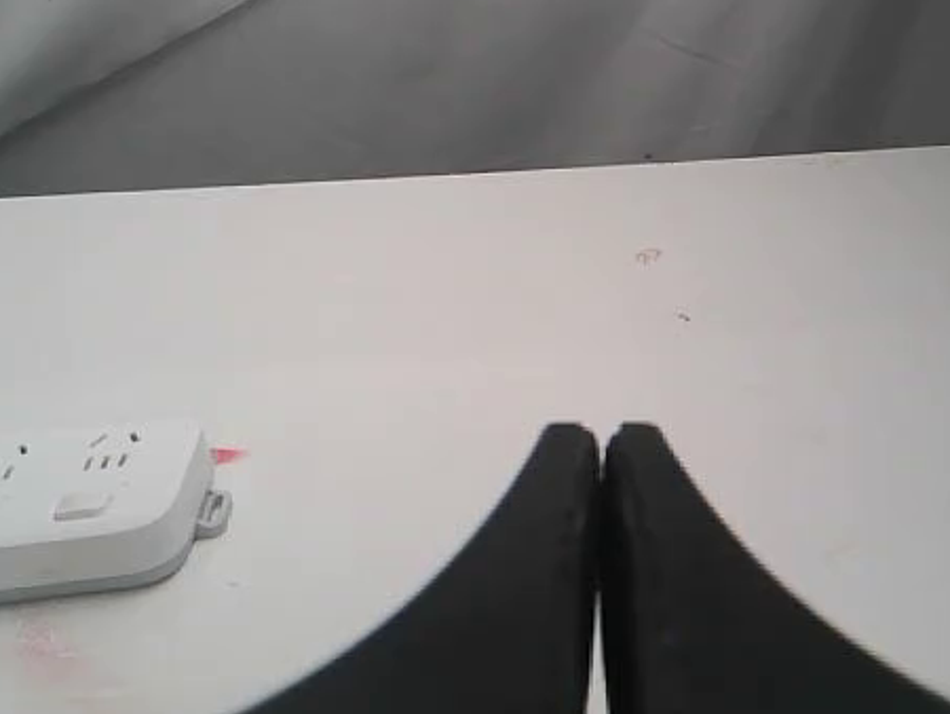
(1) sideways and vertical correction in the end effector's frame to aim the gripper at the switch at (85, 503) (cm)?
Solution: 17.8 to the left, 14.0 down
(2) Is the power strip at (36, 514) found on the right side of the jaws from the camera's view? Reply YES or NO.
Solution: NO
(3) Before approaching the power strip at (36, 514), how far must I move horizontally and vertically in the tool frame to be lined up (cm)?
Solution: 19.3 to the left, 14.1 down
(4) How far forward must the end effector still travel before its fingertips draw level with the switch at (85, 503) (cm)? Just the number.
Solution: 22.2
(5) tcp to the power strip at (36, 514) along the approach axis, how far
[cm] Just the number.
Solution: 21.7
